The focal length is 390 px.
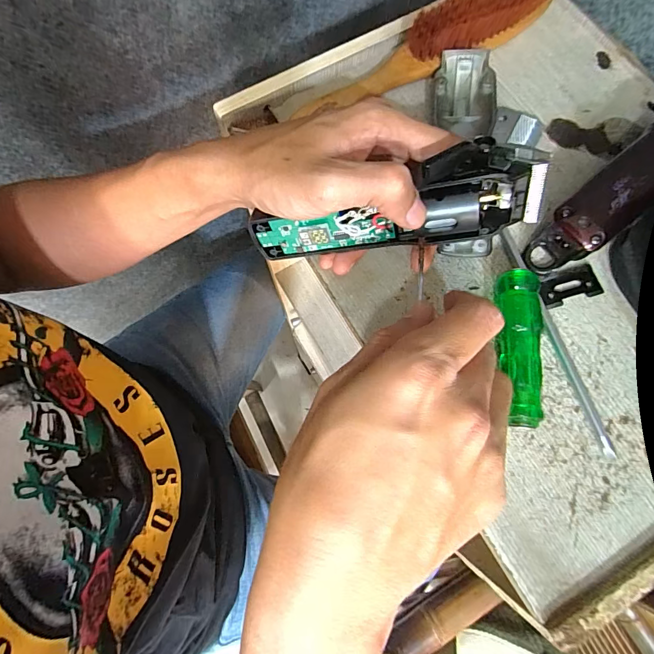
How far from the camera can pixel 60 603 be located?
8.45 inches

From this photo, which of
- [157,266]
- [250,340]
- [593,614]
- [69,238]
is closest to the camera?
[593,614]

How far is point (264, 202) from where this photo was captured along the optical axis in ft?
0.726

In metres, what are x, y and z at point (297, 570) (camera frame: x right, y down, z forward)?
(-0.010, 0.086, 0.139)

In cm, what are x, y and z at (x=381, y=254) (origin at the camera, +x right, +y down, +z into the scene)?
(3.7, -4.9, 26.7)

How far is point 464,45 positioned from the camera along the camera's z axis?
0.946 feet

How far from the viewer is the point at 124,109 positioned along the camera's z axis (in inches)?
19.14

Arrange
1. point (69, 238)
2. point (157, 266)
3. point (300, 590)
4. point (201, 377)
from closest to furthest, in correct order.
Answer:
point (300, 590), point (69, 238), point (201, 377), point (157, 266)

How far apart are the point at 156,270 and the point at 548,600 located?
789mm

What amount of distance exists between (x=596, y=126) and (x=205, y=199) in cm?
29.0

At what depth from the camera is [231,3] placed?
450mm

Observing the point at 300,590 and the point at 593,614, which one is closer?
the point at 300,590

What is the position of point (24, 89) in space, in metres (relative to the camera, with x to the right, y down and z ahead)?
(-0.317, -0.248, 0.410)

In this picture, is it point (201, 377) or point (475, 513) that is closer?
point (475, 513)

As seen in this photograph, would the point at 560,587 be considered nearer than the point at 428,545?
No

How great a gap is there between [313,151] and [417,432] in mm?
148

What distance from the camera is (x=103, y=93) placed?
0.459 m

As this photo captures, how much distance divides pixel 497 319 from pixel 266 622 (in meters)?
0.149

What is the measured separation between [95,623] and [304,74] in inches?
16.07

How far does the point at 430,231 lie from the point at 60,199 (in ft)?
0.891

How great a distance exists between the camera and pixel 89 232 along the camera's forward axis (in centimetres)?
29.3

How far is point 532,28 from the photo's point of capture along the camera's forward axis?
0.317 metres

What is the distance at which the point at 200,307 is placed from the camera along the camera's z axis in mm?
591
